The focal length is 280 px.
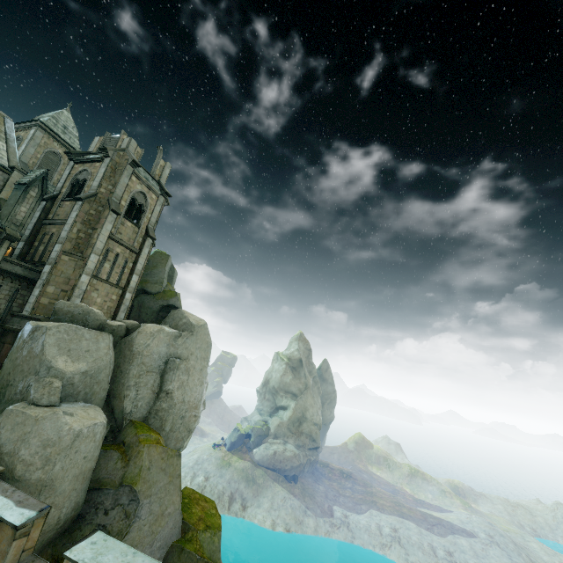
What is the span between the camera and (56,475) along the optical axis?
511 inches

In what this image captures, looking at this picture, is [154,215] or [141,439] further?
[154,215]

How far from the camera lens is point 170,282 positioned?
101 feet

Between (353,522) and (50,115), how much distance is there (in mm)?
71394

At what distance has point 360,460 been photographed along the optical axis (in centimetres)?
7244

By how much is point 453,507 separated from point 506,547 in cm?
1492

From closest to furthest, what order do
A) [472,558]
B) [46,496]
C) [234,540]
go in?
[46,496] → [234,540] → [472,558]

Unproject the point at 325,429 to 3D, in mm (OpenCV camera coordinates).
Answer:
(12339, 41171, 78188)

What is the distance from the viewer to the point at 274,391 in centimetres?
6631

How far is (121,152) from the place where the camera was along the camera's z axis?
24016 mm

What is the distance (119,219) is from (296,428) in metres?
53.4

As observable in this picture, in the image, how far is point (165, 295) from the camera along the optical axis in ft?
91.7

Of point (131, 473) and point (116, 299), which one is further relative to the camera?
point (116, 299)

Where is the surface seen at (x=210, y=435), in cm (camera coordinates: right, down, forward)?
(-1907, 4134, 7581)

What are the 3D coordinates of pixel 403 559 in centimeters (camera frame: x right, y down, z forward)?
(1769, 4030, 4088)

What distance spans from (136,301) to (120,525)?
56.0ft

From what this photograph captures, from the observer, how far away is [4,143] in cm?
2181

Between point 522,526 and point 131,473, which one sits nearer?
point 131,473

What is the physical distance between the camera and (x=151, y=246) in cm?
2781

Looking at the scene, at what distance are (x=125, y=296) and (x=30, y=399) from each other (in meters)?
10.5

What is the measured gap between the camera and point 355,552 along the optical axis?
41.8 metres

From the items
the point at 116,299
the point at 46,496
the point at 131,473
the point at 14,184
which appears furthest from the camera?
the point at 116,299

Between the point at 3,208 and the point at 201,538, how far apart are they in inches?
961
